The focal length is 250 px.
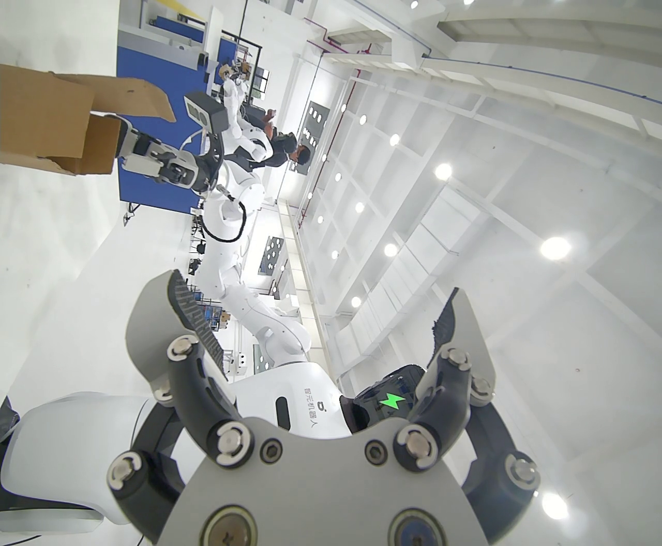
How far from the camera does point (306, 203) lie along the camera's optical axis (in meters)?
9.218

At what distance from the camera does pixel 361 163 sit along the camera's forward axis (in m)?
7.298

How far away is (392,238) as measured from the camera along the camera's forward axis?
246.35 inches

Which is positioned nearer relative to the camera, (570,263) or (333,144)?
(570,263)

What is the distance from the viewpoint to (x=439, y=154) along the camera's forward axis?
513.4 centimetres

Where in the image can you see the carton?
(57, 125)

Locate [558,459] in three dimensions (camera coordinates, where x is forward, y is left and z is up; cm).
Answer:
(324.8, -345.5, -263.6)

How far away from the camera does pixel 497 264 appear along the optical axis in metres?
4.527

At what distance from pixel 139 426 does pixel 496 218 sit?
5.516 metres

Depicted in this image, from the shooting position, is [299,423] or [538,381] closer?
[299,423]

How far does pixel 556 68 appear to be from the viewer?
10.558ft

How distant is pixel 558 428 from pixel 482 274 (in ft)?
8.898

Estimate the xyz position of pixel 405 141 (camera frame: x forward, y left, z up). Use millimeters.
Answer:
(6068, -2067, 3457)

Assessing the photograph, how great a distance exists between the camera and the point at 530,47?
3541 mm

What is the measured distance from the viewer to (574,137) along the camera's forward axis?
3.315m

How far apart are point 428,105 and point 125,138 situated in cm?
698.2

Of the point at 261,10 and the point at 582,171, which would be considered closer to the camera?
the point at 582,171

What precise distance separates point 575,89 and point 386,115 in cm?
468.7
